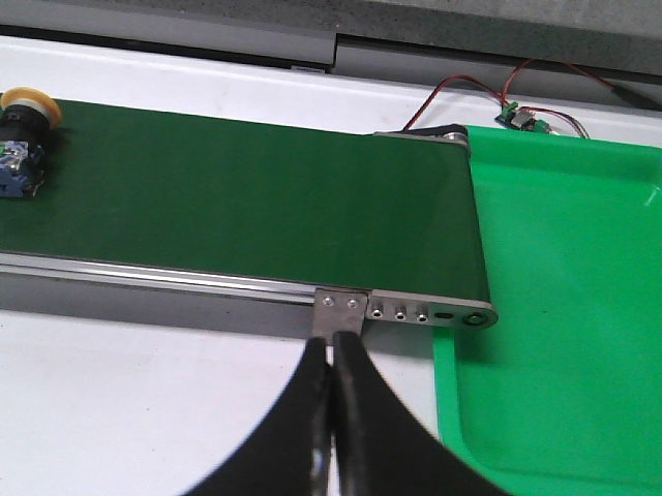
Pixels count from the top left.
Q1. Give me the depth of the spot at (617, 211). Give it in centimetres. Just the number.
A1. 46.6

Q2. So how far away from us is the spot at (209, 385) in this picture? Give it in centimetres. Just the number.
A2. 33.6

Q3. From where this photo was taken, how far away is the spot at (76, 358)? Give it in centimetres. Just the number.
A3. 34.1

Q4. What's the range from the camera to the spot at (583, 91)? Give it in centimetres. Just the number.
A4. 56.6

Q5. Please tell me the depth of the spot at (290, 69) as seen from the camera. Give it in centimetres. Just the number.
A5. 57.8

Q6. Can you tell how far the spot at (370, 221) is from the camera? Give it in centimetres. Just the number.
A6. 34.6

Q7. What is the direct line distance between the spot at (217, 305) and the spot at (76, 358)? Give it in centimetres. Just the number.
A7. 10.2

